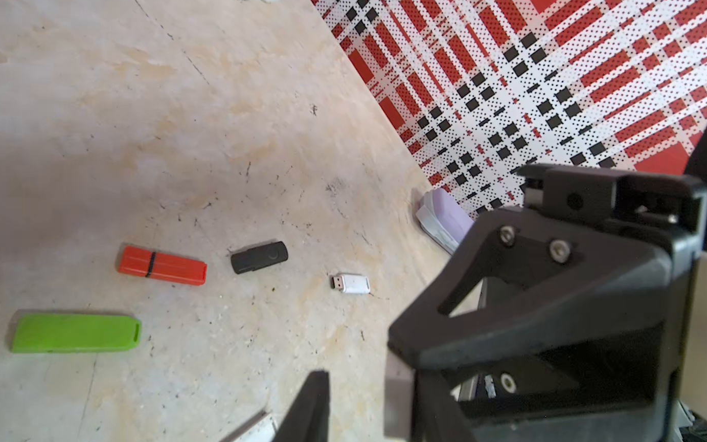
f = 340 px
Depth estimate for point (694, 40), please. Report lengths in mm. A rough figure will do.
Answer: 477
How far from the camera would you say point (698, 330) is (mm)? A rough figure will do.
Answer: 113
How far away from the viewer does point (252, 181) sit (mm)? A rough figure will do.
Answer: 360
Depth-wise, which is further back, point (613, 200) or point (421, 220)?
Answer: point (421, 220)
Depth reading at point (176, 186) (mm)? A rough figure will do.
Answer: 301
